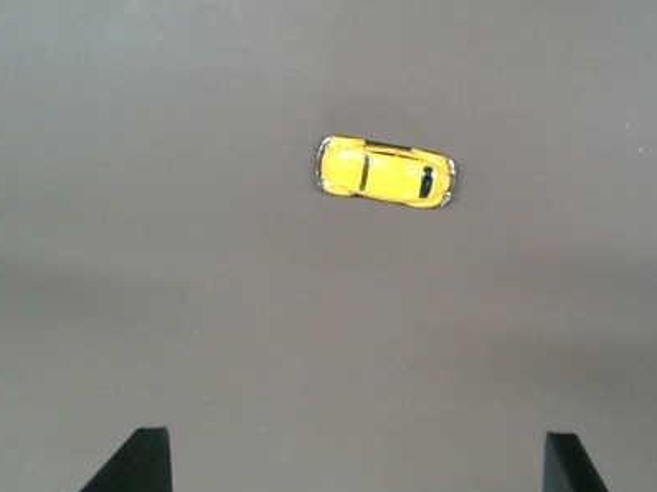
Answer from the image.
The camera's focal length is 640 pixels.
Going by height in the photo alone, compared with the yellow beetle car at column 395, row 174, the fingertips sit lower.
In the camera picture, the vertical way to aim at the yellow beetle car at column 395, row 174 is up.
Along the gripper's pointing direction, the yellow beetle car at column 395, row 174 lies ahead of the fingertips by 34.6 cm.
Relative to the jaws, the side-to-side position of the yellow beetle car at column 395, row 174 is 0.6 cm to the right.
